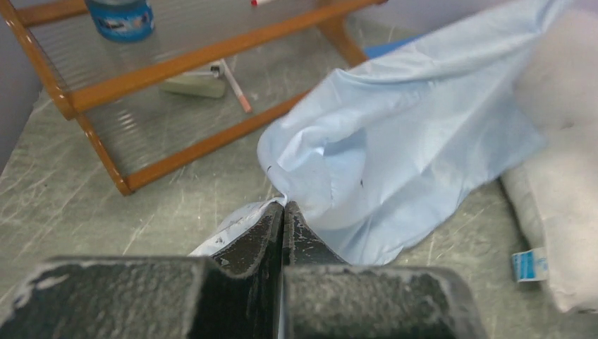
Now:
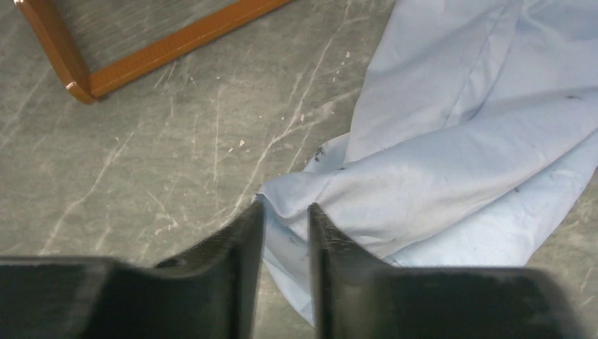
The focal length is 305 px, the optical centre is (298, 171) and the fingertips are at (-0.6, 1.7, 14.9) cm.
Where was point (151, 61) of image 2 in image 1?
[171, 165]
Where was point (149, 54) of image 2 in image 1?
[169, 161]
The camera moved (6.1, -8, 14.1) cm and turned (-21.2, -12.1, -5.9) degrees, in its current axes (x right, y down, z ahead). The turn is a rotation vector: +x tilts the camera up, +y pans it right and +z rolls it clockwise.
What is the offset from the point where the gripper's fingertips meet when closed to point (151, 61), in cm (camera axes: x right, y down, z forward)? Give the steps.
Match in image 1: (171, 165)
Lens distortion: small
Corrected for the turn = (171, 165) rotated by (21.2, 12.1, 5.9) degrees = (242, 39)
Disparity in x = 242 - 151 = 91 px
Pixels from centre = 242 - 298 = -56 px
Depth = (focal length * move right - pixels from centre * move ahead) / disparity = (305 * 6.1 - (-56) * 14.1) / 91 = (1860.5 - (-789.6)) / 91 = 2650.1 / 91 = 29.1 cm
Right of the camera ~ -14.2 cm
Down from the camera ~ -10.6 cm
Offset = (right, down, depth) - fingertips = (-14.2, -10.6, 29.1) - (-0.6, 1.7, 14.9) = (-13.6, -12.3, 14.2) cm
Between the fingers? no
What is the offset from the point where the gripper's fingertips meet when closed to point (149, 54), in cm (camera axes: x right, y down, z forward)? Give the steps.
Match in image 1: (169, 161)
Lens distortion: small
Corrected for the turn = (169, 161) rotated by (21.2, 12.1, 5.9) degrees = (240, 35)
Disparity in x = 240 - 149 = 91 px
Pixels from centre = 240 - 298 = -58 px
Depth = (focal length * move right - pixels from centre * move ahead) / disparity = (305 * 6.1 - (-58) * 14.1) / 91 = (1860.5 - (-817.8)) / 91 = 2678.3 / 91 = 29.4 cm
Right of the camera = (x - centre x) * depth / focal length = (149 - 298) * 29.4 / 305 = -14.4 cm
Down from the camera = (y - centre y) * depth / focal length = (54 - 171) * 29.4 / 305 = -11.3 cm
Offset = (right, down, depth) - fingertips = (-14.4, -11.3, 29.4) - (-0.6, 1.7, 14.9) = (-13.8, -13.0, 14.5) cm
Between the fingers? no
